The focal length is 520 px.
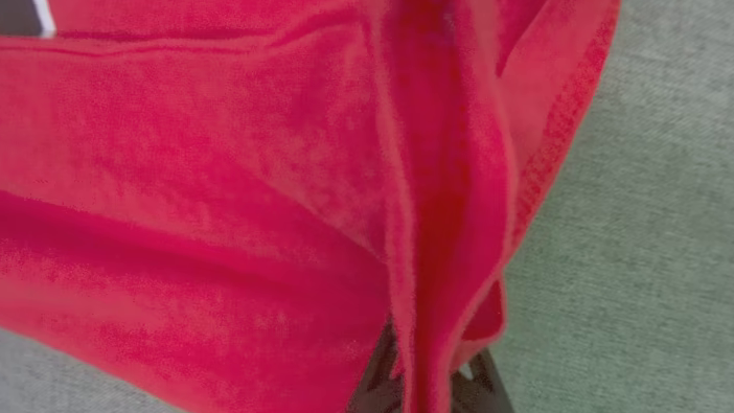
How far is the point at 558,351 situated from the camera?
0.422 feet

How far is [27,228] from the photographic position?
14.1cm

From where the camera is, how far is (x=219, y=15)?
0.127 meters

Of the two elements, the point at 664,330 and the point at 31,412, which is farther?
the point at 31,412

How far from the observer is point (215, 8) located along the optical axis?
12.7 centimetres

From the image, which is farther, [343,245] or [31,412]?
[31,412]

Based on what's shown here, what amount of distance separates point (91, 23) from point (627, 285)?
0.484 ft

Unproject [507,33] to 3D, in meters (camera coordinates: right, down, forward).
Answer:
(0.030, -0.037, 0.109)

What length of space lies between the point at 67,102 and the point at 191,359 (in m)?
0.071

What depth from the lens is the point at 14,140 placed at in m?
0.138

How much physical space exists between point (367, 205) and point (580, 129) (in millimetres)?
55

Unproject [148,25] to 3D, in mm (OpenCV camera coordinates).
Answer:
(-52, -44, 131)

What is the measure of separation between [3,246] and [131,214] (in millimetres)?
35

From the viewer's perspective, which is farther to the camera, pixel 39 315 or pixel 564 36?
pixel 39 315

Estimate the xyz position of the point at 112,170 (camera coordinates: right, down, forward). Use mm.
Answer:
(-62, -9, 134)

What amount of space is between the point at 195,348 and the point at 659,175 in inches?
4.86

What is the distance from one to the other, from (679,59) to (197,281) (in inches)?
5.07

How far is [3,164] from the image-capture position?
0.140m

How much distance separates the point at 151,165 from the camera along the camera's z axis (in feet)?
0.434

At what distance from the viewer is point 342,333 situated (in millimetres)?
129

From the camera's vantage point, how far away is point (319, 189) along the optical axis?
0.123 meters
